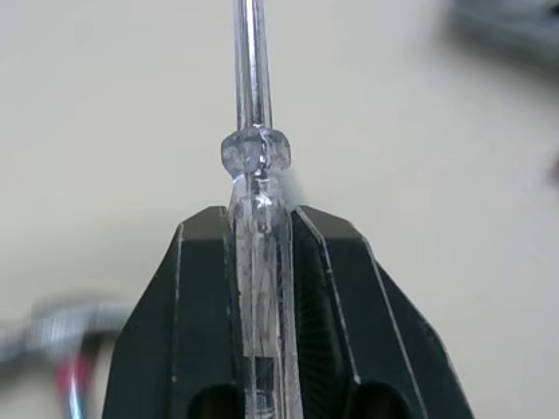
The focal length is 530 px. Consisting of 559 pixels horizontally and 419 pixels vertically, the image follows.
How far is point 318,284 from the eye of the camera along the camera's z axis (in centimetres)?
7.0

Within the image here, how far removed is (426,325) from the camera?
6.6cm

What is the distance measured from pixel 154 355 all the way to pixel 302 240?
32mm

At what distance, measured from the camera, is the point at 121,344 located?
0.06 metres

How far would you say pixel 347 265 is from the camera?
7.1 cm

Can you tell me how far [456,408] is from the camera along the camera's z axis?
59 mm

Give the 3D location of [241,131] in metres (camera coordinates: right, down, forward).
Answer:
(-0.008, -0.016, 0.107)

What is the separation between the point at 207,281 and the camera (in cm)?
6.7

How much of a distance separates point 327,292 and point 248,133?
0.158 ft

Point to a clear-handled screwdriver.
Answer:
(254, 82)

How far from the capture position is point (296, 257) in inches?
3.37

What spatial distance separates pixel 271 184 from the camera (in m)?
0.10

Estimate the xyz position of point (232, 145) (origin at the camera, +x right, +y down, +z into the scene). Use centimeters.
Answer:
(-1.0, -1.3, 10.7)
